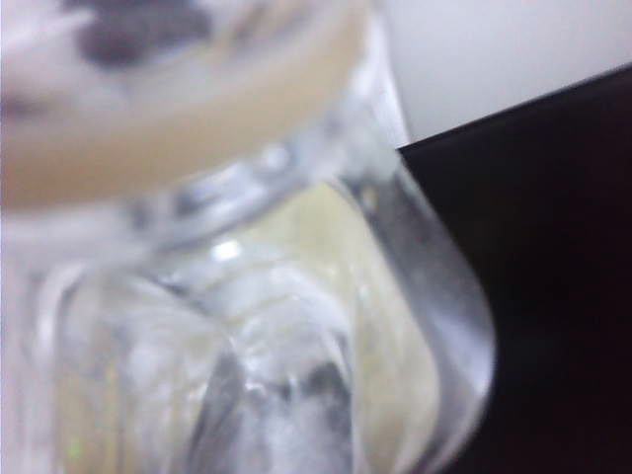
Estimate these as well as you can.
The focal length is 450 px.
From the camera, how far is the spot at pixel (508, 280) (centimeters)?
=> Around 19.4 cm.
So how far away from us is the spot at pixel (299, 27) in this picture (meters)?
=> 0.324 m or so.
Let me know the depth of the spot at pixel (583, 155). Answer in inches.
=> Roughly 6.9 in from the viewpoint.
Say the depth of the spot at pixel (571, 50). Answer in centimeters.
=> Somewhere near 26.5 cm.
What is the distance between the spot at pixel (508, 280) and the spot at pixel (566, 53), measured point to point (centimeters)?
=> I'd say 16.0 cm.
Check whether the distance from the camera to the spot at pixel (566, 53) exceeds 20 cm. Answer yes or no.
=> Yes.
